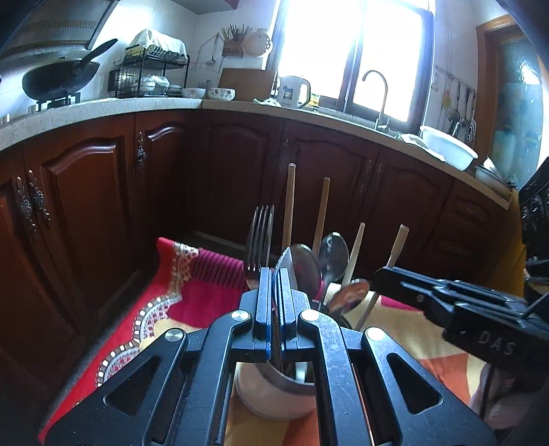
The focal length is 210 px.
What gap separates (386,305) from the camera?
0.910ft

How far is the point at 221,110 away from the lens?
826 millimetres

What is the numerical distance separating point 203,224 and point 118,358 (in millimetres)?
1002

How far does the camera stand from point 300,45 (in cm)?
110.2

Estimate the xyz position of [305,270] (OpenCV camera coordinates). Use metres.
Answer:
(0.024, 0.032, 0.148)

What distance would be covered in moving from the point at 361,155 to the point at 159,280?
823mm

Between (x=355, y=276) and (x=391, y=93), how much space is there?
1247mm

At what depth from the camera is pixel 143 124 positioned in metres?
0.562

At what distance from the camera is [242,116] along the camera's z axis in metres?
0.824

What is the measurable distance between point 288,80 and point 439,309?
4.261 feet

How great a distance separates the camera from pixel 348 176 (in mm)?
843

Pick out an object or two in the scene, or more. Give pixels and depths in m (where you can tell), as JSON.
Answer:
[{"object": "metal fork", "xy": [259, 240], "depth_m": 0.150}, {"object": "pale counter", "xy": [102, 104]}, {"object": "white spoon", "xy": [286, 266]}]

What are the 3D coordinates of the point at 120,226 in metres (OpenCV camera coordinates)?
(-0.533, 0.006, 0.608)

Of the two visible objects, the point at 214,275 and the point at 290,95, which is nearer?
the point at 214,275

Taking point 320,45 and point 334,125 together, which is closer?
point 334,125

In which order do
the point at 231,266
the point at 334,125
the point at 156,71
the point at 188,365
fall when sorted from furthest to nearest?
the point at 156,71 → the point at 334,125 → the point at 231,266 → the point at 188,365

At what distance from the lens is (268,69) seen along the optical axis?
1213 millimetres

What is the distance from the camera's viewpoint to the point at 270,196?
0.976m
